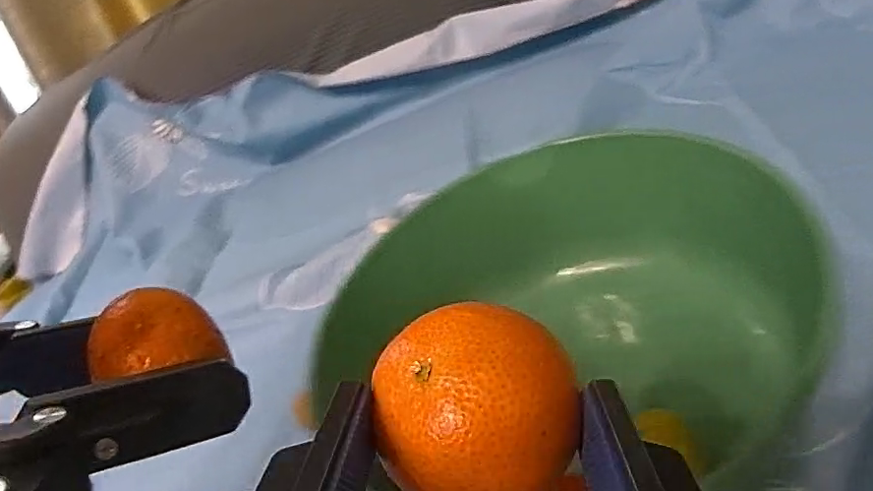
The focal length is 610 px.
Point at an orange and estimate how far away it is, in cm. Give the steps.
Pixel: (473, 392)
Endpoints: (375, 418), (579, 403)
Apparent size = √((579 - 375)² + (418 - 403)²) = 205 px
Real size ≈ 3.9 cm
Depth = focal length · real size / apparent size = 610 · 3.9 / 205 = 11.6 cm
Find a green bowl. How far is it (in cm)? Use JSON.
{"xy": [669, 259], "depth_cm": 29.0}
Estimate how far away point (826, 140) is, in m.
0.351
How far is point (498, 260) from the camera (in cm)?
31.2
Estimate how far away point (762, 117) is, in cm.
39.4
